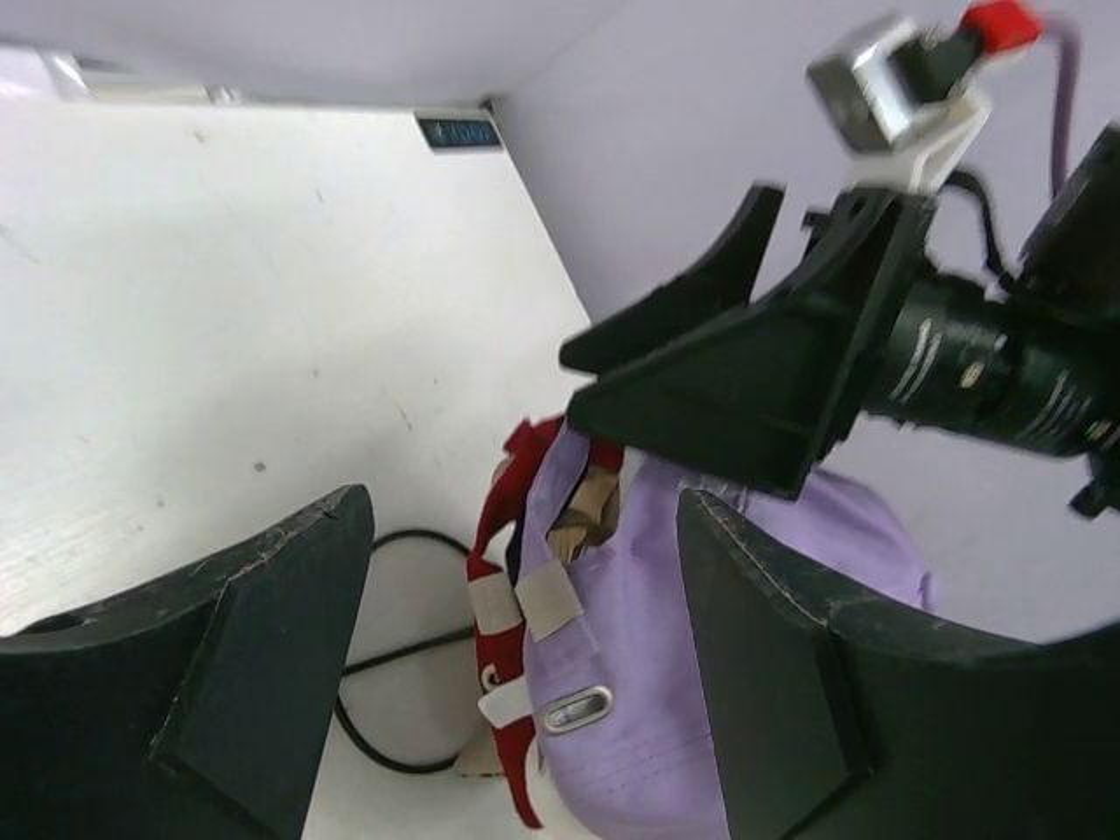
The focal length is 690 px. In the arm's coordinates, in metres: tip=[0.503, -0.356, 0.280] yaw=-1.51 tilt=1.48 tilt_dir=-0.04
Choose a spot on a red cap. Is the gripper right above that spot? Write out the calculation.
Red cap: at (503, 658)
Where the gripper would land: (103, 668)
Error right in the picture ≈ 0.081 m
Error up in the picture ≈ -0.005 m
Picture right, in the arm's axes = (cos(yaw), sin(yaw)) = (cos(-1.51), sin(-1.51)) = (0.061, -0.998)
Picture up, in the arm's axes = (-sin(yaw), cos(yaw)) = (0.998, 0.061)
Move = error right × picture right + error up × picture up = 0.081 × (0.061, -0.998) + (-0.005) × (0.998, 0.061) = (0.000, -0.081) m
Target = tip + move = (0.503, -0.356) + (0.000, -0.081) = (0.503, -0.437) m
Distance to move = √(0.000² + (-0.081)²) = 0.081 m
Lined up (within 0.02 m)? 0.081 ≥ 0.02, so no
